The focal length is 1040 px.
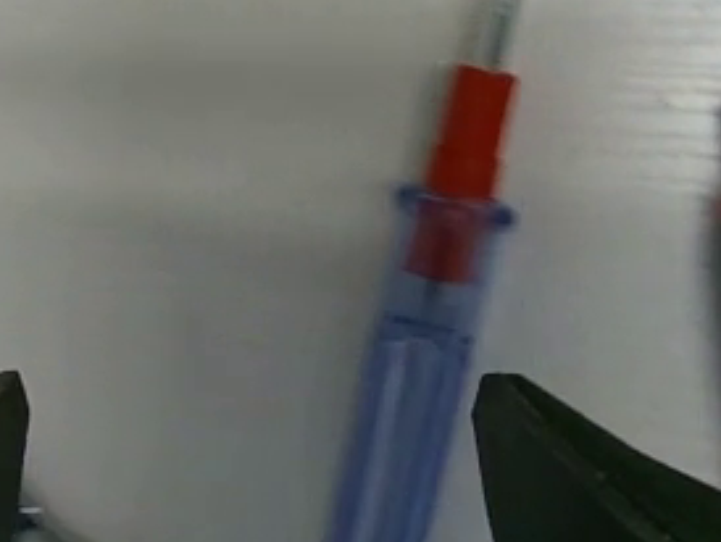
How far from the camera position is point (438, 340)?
0.670 ft

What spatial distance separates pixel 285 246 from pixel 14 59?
7.6cm

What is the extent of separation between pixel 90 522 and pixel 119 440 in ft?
0.072

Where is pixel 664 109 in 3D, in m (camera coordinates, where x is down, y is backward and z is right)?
(-0.031, -0.204, 0.058)

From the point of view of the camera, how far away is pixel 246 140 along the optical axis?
0.220m

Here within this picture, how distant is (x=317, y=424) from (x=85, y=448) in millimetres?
56

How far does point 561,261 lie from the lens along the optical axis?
0.212 metres

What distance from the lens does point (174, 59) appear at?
0.221 m

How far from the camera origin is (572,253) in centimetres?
21.1

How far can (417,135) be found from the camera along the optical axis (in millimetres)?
213

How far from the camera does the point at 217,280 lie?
0.226 metres

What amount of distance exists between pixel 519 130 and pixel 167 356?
0.299 ft

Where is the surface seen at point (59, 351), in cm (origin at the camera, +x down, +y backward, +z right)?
(1.9, -23.6, -7.0)

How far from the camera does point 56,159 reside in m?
0.229

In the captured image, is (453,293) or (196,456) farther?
(196,456)

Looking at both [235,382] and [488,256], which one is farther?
[235,382]
